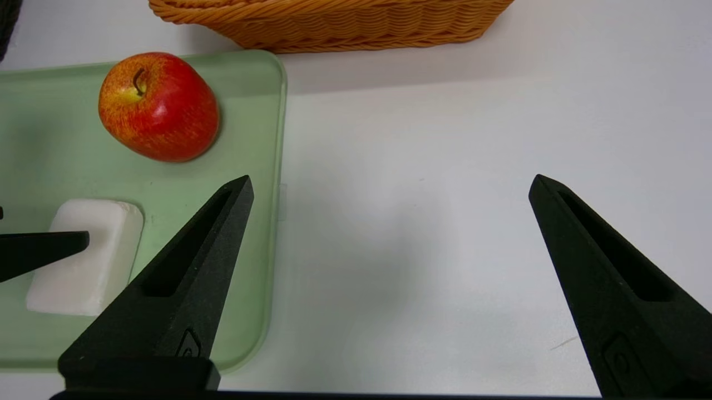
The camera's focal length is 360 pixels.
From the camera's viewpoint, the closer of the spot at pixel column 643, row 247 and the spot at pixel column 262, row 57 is the spot at pixel column 643, row 247.
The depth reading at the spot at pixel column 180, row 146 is 27.0 centimeters.
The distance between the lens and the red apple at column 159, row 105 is 24.7 centimeters.
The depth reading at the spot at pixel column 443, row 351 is 23.8 centimeters.
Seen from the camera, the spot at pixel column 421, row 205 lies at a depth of 27.2 centimeters.
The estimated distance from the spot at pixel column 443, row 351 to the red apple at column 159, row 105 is 25.4 centimeters.
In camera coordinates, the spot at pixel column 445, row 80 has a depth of 30.4 centimeters.
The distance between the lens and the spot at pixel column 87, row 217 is 27.1 centimeters.
